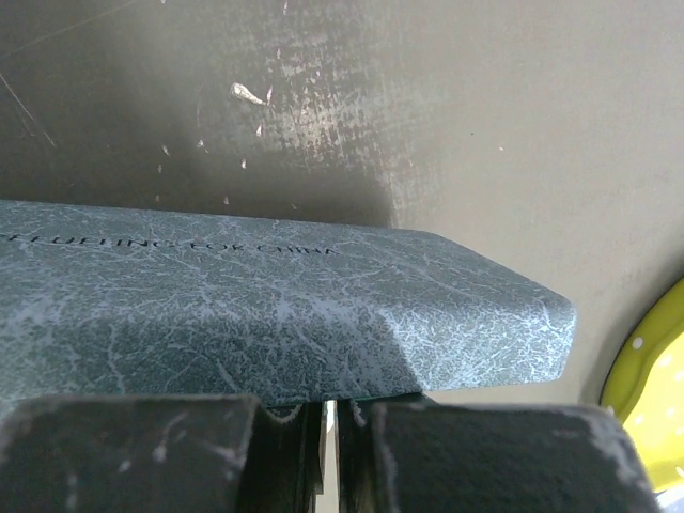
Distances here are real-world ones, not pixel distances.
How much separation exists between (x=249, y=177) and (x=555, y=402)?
22.3 cm

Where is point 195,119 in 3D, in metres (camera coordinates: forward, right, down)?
(0.123, -0.044, -0.042)

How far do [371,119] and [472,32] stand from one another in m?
0.046

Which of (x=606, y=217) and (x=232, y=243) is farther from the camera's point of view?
(x=606, y=217)

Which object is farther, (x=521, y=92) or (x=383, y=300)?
(x=521, y=92)

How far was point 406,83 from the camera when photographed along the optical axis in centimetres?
14.0

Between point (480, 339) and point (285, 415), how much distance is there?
4.1cm

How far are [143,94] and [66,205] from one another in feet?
0.122

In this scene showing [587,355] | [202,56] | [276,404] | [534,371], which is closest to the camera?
[276,404]

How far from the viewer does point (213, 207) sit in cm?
13.6

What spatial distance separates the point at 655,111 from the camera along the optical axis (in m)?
0.183

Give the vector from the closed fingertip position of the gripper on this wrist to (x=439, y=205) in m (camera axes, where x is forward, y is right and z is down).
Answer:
(0.015, 0.042, -0.041)

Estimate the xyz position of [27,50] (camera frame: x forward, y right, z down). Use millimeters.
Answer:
(104, -79, -53)

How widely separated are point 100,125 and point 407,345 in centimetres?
10.3

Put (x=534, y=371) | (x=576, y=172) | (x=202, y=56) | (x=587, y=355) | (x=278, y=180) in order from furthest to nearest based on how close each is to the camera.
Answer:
(x=587, y=355) > (x=576, y=172) > (x=278, y=180) > (x=202, y=56) > (x=534, y=371)

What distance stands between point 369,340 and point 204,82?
0.092 m

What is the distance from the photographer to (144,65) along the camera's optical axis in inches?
4.48

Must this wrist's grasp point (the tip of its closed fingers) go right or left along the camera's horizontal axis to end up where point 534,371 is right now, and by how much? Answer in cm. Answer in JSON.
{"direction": "right", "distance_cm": 4.6}

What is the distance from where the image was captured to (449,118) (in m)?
0.151

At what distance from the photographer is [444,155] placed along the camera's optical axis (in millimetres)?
156

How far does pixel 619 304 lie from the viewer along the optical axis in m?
0.230

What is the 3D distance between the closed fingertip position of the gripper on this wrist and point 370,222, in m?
0.038

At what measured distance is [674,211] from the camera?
0.701ft

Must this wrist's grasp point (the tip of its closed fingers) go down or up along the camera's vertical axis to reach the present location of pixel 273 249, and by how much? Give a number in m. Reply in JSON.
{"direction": "up", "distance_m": 0.023}

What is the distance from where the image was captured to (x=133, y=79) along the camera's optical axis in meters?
0.114

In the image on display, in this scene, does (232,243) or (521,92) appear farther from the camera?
(521,92)

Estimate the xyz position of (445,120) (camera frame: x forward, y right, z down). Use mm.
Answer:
(150, 37, -50)
